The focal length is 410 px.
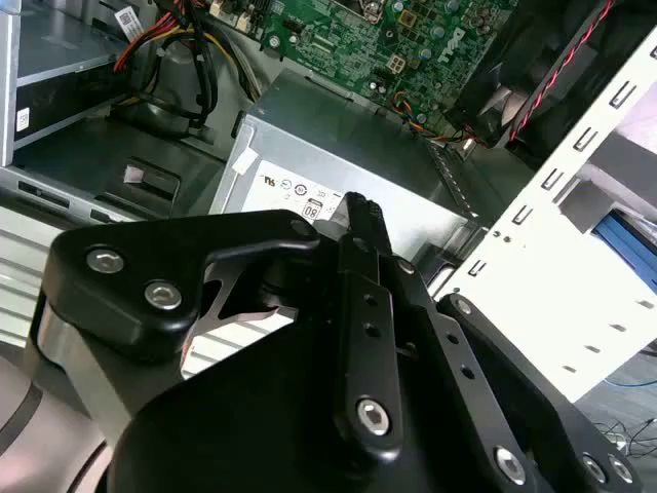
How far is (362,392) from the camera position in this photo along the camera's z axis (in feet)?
0.219

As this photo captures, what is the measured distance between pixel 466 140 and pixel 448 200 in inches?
4.12

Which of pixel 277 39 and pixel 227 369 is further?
pixel 277 39

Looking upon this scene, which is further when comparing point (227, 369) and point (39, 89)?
point (39, 89)

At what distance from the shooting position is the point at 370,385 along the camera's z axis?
69 mm

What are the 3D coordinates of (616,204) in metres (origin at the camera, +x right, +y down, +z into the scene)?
(0.245, -0.033, 0.340)

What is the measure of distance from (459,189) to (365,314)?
200 mm

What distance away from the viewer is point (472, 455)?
6.5cm

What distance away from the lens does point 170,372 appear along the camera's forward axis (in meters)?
0.073

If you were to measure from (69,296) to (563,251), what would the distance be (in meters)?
0.452

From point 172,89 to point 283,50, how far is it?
0.334ft

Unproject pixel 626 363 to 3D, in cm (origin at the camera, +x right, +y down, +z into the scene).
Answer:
(122.1, 48.5, 163.9)

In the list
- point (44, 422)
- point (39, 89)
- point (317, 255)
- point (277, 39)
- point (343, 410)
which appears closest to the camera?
point (343, 410)

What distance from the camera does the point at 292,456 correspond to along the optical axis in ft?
0.198

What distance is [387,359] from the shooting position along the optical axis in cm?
7.7

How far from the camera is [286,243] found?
10.6 cm

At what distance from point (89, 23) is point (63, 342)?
32.4cm

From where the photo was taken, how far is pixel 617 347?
0.488m

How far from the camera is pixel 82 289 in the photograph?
2.71 inches

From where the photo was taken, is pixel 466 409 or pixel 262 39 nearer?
pixel 466 409

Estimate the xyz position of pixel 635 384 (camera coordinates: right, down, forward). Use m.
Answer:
(1.310, 0.596, 1.706)

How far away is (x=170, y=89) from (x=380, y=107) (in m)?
0.176

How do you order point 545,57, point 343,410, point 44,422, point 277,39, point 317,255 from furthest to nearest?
point 44,422
point 277,39
point 545,57
point 317,255
point 343,410
